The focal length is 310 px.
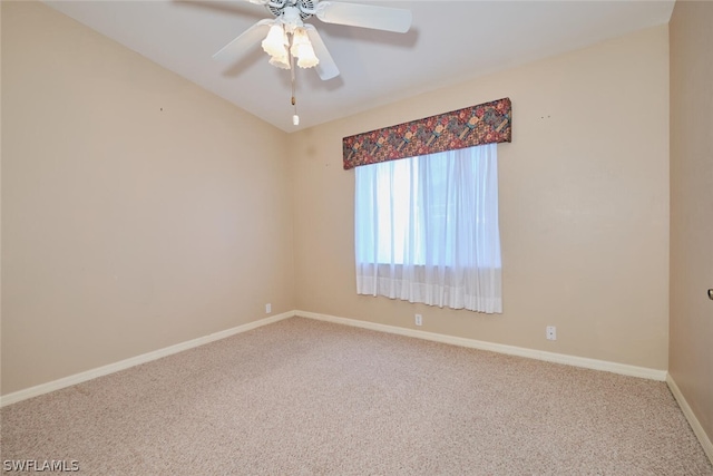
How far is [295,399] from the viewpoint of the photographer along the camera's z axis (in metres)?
2.07

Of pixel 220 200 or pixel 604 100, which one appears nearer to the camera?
pixel 604 100

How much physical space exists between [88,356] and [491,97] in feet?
13.0

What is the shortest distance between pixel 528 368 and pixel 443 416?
1.02 meters

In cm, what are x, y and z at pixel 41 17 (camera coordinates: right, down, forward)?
(-231, -162, 229)

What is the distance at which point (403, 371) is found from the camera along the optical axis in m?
2.46

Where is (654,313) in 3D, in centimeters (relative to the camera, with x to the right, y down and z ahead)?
(209, 53, 218)

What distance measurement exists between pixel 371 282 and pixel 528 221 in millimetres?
1671

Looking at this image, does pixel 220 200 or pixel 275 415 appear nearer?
pixel 275 415

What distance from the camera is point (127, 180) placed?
2705 millimetres

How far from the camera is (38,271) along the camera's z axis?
7.36 ft

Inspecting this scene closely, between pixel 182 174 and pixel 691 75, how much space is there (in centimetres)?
386

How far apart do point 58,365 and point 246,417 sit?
1.63 m

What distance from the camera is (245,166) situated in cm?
369

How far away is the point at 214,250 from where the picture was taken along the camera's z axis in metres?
3.36

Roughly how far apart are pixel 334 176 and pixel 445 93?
1.52m

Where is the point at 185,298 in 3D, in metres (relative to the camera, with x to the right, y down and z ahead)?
(-1.71, 0.60, 3.11)

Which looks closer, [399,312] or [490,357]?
[490,357]

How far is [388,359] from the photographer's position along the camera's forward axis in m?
2.71

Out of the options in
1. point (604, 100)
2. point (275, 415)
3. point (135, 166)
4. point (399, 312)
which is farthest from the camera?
point (399, 312)

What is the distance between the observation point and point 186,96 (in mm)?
3148

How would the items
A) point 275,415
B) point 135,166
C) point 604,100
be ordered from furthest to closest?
point 135,166 → point 604,100 → point 275,415

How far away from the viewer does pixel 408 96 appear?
126 inches
